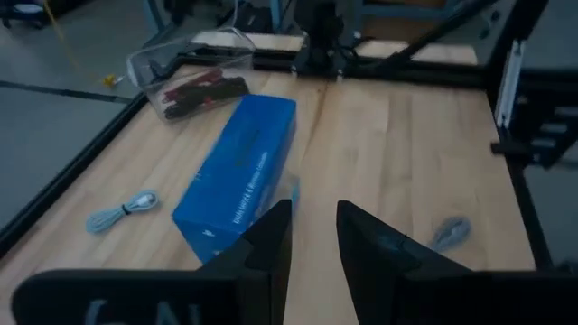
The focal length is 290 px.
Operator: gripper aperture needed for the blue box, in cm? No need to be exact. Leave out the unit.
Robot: 7
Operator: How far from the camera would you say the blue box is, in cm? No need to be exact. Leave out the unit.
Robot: 24
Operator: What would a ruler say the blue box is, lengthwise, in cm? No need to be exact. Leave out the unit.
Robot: 19
